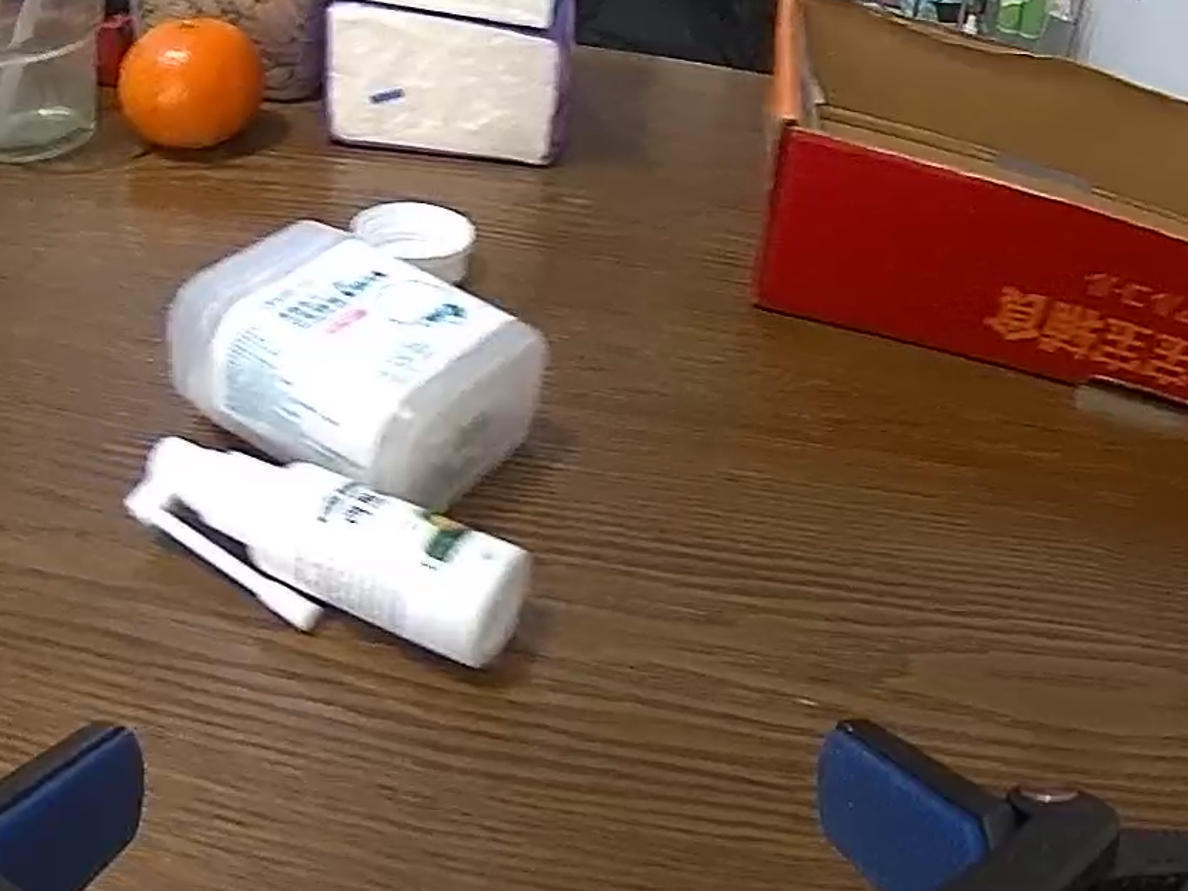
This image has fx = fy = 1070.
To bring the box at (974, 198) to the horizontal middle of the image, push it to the left.
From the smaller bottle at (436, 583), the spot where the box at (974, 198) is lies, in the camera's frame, 0.170 metres to the right, 0.113 metres up and 0.090 metres forward.
